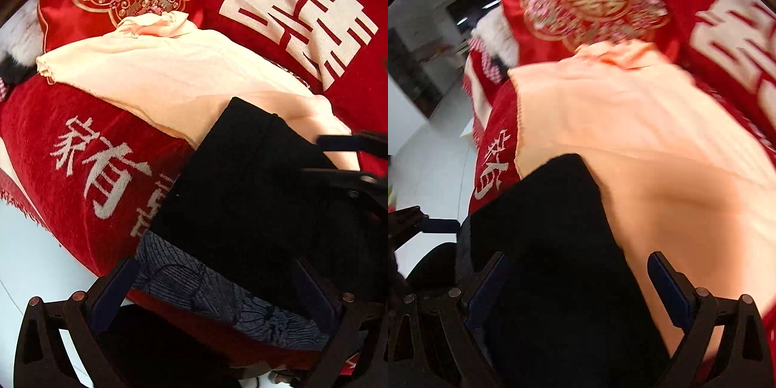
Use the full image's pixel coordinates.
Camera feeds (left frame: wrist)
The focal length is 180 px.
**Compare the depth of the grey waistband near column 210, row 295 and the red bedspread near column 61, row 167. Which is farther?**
the red bedspread

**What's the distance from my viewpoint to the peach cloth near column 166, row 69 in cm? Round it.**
around 20cm

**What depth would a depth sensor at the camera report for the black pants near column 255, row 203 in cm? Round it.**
around 13cm

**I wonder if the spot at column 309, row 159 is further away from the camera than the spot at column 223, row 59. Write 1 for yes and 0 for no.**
0

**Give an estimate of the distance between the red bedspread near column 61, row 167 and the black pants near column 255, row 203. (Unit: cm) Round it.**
around 18cm

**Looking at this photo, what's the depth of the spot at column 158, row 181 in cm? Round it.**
around 15cm

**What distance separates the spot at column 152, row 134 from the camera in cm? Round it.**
around 16cm

